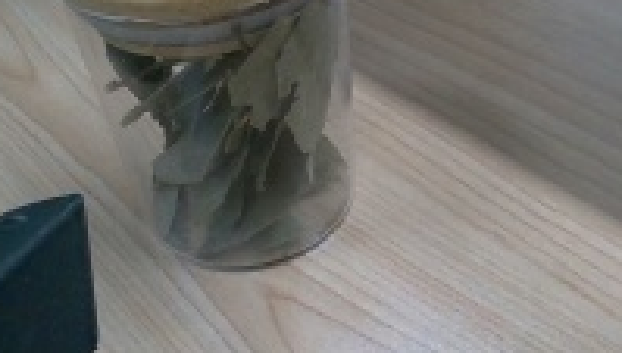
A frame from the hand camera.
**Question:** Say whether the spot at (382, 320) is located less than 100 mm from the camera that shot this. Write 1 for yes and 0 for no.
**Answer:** 0

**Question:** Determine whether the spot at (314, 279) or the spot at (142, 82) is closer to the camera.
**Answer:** The spot at (142, 82) is in front.

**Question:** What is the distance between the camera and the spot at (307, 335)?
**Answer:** About 169 mm from the camera.

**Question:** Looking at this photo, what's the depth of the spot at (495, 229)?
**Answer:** I'd say 188 mm.

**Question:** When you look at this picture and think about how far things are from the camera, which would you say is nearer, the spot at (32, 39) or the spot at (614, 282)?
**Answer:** The closer one is the spot at (614, 282).

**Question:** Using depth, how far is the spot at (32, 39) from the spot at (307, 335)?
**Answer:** Approximately 187 mm.

